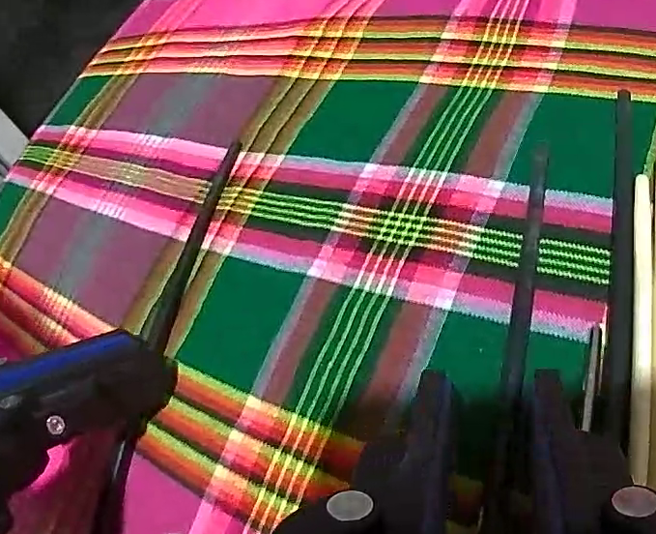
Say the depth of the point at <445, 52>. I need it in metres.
0.19 metres
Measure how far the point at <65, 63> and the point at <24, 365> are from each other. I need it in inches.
102 inches
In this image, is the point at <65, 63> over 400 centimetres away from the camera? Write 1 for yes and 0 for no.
0
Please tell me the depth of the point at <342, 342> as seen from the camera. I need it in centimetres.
15 centimetres
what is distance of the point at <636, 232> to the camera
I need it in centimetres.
13 centimetres
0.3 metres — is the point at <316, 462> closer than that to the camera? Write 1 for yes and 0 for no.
1
